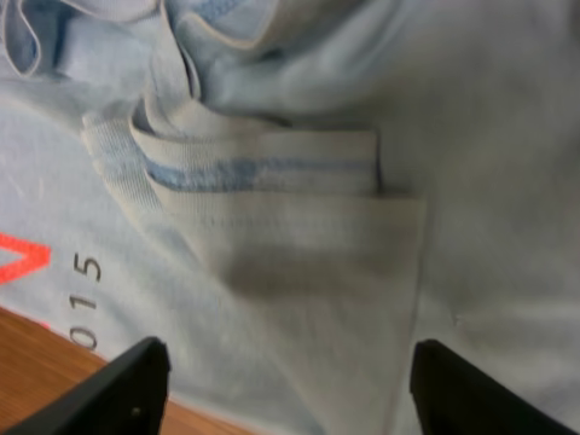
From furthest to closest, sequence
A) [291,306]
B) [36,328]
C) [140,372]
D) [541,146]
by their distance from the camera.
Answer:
[36,328]
[291,306]
[541,146]
[140,372]

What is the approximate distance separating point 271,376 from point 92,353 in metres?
0.087

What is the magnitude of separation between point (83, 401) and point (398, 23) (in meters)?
0.127

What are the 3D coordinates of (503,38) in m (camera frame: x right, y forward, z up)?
(0.063, 0.115, 0.053)

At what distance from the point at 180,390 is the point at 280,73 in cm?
13.9

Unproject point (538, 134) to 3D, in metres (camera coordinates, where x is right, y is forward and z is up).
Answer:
(0.075, 0.118, 0.025)

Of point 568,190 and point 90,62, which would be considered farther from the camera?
point 90,62

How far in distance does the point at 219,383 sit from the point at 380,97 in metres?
0.131

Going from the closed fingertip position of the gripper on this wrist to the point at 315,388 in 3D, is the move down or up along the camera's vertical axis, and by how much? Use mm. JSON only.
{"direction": "down", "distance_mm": 31}

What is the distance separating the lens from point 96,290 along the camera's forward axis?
0.169 meters

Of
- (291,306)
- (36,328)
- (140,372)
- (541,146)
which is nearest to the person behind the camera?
(140,372)

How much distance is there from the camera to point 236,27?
0.414ft

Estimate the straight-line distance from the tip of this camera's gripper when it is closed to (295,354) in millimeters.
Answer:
56

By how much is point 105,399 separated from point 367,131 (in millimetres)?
101

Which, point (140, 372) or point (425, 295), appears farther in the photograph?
point (425, 295)

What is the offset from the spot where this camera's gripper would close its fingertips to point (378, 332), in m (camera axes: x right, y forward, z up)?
(0.032, 0.044, -0.006)

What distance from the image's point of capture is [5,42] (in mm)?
133

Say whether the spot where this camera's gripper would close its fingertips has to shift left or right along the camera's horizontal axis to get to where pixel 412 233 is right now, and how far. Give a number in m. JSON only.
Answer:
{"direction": "right", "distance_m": 0.041}

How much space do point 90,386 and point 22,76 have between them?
12.7 cm

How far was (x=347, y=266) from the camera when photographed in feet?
0.433

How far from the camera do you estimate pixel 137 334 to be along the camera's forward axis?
0.553 ft

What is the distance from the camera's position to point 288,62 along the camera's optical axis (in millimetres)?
129

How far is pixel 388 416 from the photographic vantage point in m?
0.146

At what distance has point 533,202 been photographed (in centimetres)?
12.2

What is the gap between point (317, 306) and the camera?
140 mm

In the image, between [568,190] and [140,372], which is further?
[568,190]

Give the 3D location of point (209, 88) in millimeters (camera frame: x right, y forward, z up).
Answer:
(-28, 136, 45)
